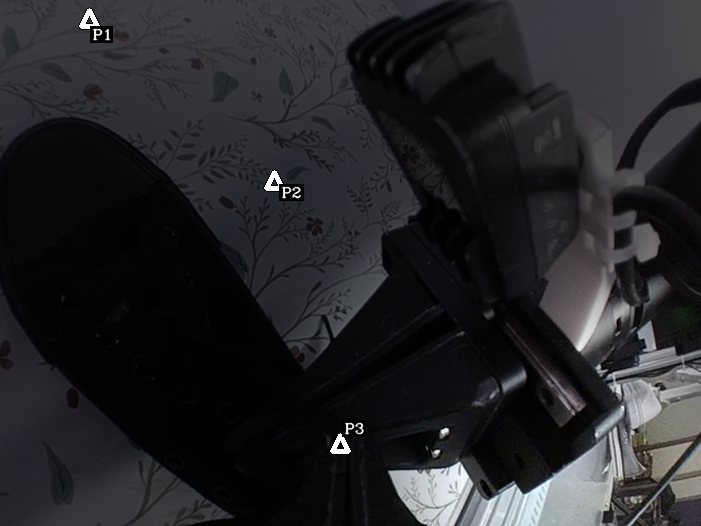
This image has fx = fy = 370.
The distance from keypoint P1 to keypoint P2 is seven inches.
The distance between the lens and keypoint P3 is four inches.
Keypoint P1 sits six inches from the camera.
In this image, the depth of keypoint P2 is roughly nine inches.
